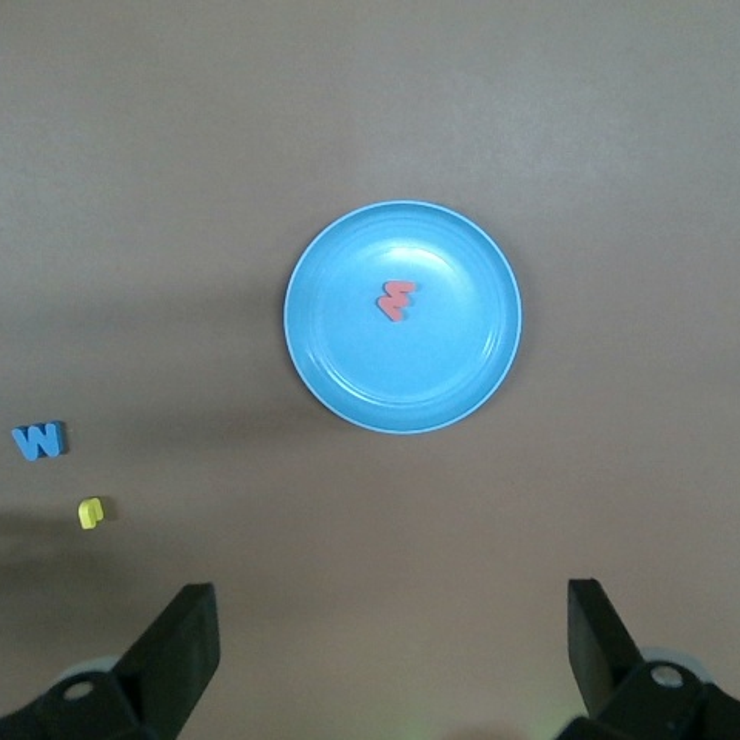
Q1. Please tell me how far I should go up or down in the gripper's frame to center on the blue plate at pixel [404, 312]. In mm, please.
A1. 70 mm up.

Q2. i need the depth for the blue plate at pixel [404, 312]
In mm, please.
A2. About 514 mm.

